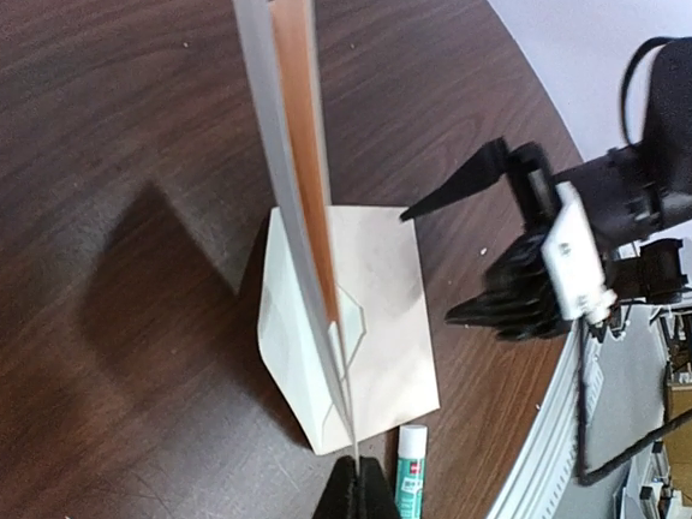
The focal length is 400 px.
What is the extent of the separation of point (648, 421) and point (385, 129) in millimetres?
778

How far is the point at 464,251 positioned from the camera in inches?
13.80

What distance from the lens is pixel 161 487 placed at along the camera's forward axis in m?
0.181

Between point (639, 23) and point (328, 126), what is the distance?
0.530m

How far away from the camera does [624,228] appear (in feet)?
0.632

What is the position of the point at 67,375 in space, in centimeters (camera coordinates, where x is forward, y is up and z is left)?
(16.8, -5.9, 14.3)

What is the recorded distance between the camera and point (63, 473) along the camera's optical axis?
154 millimetres

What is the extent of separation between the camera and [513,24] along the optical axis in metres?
0.522

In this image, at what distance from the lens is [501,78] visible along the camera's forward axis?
1.523ft

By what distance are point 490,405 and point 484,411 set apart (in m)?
0.011

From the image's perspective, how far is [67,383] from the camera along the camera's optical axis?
0.167 meters

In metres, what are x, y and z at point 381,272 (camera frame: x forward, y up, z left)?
(0.292, -0.009, -0.026)

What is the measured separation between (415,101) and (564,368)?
0.349 m

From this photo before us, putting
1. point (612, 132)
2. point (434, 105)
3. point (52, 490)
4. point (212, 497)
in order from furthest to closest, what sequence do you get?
point (612, 132) → point (434, 105) → point (212, 497) → point (52, 490)

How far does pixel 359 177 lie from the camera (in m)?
0.298

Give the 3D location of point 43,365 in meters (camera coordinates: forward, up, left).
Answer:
(0.161, -0.053, 0.154)

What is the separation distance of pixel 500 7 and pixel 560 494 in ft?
2.263

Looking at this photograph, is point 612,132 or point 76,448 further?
point 612,132

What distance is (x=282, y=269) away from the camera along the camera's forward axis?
0.817 ft

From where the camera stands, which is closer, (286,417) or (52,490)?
(52,490)

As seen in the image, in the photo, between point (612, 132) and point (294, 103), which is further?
point (612, 132)

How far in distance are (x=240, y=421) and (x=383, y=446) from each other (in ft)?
0.357

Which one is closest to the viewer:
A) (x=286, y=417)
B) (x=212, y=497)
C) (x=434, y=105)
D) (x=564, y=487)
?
(x=212, y=497)
